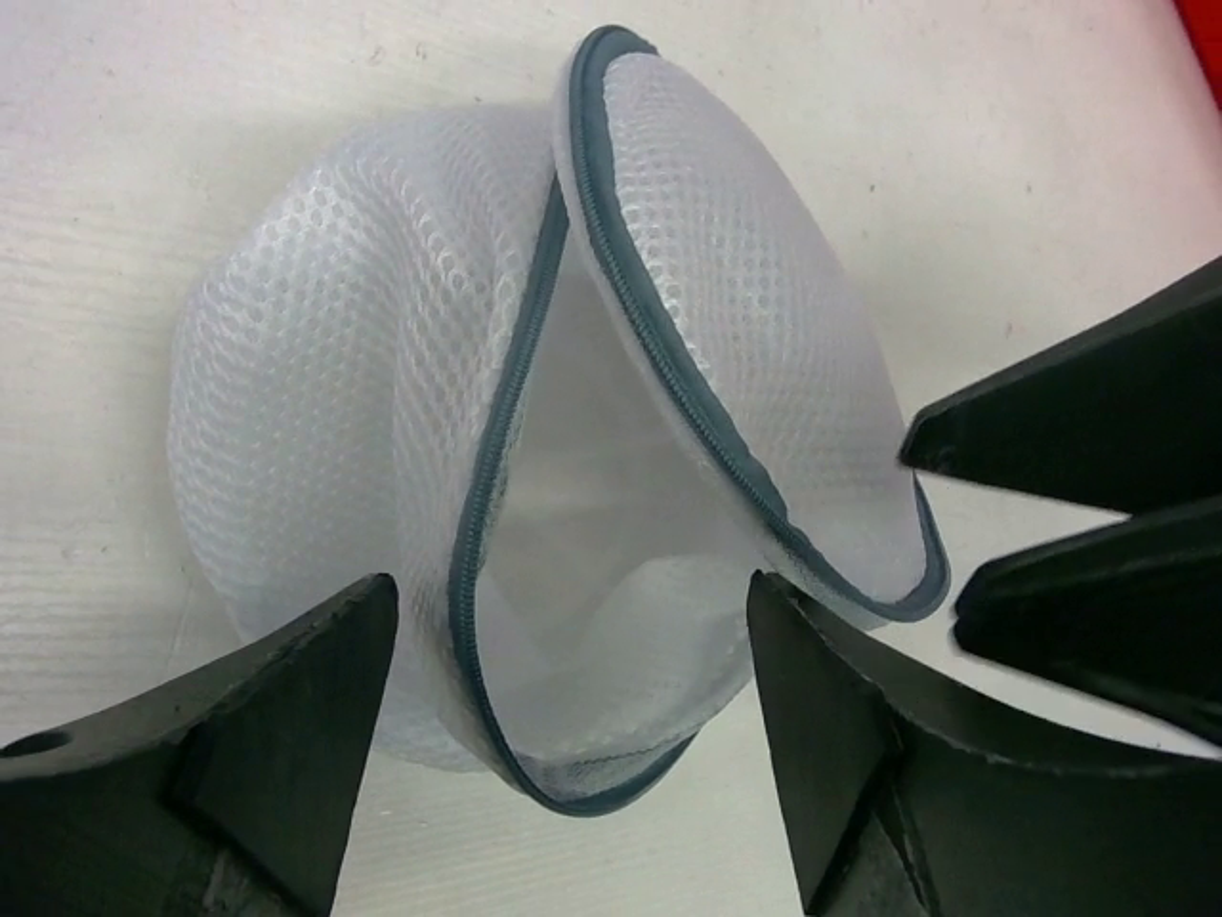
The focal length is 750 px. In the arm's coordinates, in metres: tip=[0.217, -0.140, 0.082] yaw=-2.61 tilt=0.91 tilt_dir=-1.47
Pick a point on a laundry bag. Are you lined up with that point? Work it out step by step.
Laundry bag: at (346, 383)
Spot straight below the gripper: (470, 540)
Gap right in the image: about -0.041 m
Gap up in the image: about 0.041 m
Image right, in the arm's axes = (cos(yaw), sin(yaw)) = (cos(-2.61), sin(-2.61)) = (-0.862, -0.507)
Image up, in the arm's axes = (-sin(yaw), cos(yaw)) = (0.507, -0.862)
Move = gap right * image right + gap up * image up = -0.041 * (-0.862, -0.507) + 0.041 * (0.507, -0.862) = (0.056, -0.015) m
Goal = tip + move = (0.217, -0.140) + (0.056, -0.015) = (0.273, -0.155) m
Length of the move = sqrt(0.056^2 + (-0.015)^2) = 0.058 m
Lined up (within 0.02 m)? 0.058 >= 0.02, so no
